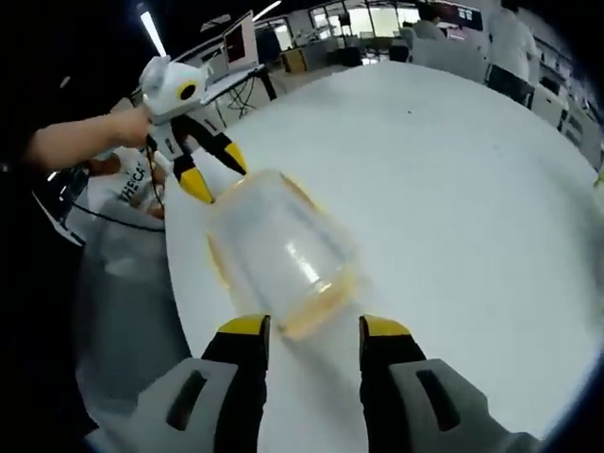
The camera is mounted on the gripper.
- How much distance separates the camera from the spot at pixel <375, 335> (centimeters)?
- Roughly 8.4 cm
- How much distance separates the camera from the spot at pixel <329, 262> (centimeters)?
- Roughly 22.0 cm
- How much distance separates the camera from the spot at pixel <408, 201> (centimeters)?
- Roughly 23.4 cm
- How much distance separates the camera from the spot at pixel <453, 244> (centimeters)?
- Roughly 18.6 cm
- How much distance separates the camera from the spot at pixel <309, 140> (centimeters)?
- Roughly 37.7 cm
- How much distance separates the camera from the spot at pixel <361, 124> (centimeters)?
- Roughly 36.5 cm
